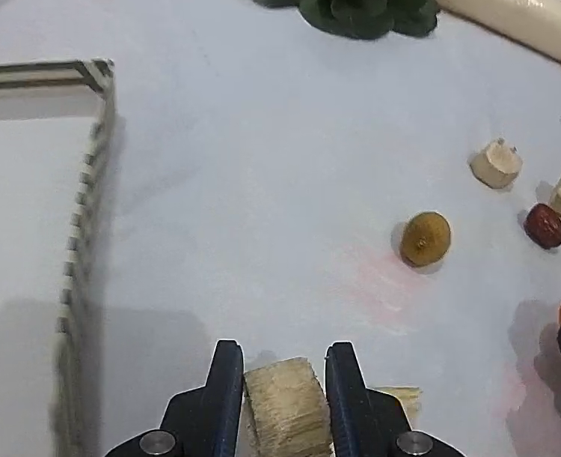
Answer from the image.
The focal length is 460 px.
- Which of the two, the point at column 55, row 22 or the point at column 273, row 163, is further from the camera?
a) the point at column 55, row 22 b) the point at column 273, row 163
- a
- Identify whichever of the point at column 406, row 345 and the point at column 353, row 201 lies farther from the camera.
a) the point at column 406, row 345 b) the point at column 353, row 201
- b
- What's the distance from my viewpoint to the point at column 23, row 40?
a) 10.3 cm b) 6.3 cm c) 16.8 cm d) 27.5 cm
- d
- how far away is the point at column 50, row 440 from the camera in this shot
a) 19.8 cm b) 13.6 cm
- b
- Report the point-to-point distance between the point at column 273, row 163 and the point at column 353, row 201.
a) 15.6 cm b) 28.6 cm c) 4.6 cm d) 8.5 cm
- c
